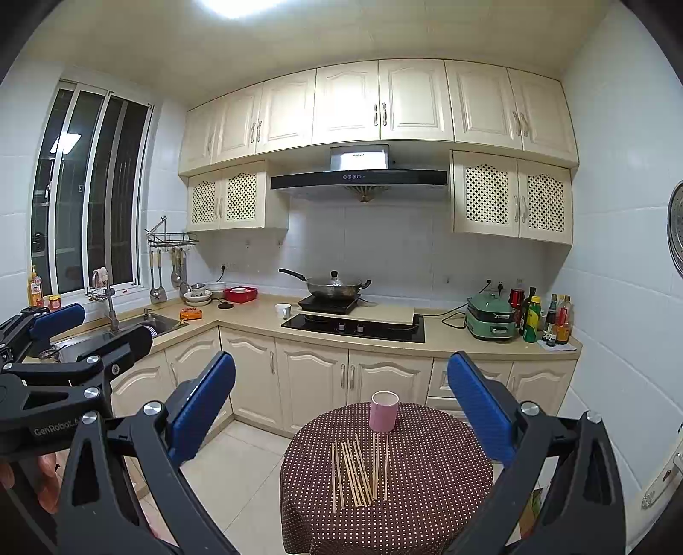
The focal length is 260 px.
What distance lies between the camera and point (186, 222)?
174.9cm

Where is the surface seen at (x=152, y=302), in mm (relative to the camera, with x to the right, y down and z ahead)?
(-1294, 159, 1470)

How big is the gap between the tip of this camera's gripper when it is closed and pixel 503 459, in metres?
0.091

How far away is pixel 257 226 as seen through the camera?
5.101ft

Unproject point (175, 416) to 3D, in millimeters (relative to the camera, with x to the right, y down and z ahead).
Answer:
(-59, 49, 71)

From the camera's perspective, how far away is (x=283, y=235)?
6.087 ft

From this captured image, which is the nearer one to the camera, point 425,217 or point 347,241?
point 425,217

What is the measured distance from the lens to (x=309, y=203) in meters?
1.766

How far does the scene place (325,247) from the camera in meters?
1.775

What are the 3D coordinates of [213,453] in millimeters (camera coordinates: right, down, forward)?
(-769, 1053, 1196)

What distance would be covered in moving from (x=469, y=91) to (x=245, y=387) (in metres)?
2.100

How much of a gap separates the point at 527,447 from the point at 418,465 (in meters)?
0.662

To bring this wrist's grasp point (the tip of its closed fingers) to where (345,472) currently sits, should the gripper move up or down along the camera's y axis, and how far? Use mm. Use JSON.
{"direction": "down", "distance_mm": 445}

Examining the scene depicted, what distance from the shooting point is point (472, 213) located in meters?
1.187

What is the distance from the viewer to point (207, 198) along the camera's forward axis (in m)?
1.660

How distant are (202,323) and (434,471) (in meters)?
1.340

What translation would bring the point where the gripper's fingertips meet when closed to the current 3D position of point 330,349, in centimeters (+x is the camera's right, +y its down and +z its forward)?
(-5.1, 30.3, 110.8)

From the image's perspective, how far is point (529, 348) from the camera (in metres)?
1.009

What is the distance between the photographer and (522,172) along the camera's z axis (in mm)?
1064

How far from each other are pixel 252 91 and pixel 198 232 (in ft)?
3.754

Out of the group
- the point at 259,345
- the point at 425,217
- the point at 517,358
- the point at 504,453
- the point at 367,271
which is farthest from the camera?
the point at 367,271

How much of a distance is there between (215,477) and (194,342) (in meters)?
0.783

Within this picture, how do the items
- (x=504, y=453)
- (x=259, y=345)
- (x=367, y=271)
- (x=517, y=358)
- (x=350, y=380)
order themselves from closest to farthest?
(x=504, y=453) < (x=517, y=358) < (x=350, y=380) < (x=259, y=345) < (x=367, y=271)

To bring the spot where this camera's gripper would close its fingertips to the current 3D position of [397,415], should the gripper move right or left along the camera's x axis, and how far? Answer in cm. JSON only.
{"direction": "right", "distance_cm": 18.4}

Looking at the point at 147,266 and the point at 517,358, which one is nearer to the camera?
the point at 517,358

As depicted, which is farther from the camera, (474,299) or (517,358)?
(474,299)

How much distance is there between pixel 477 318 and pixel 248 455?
1.503 metres
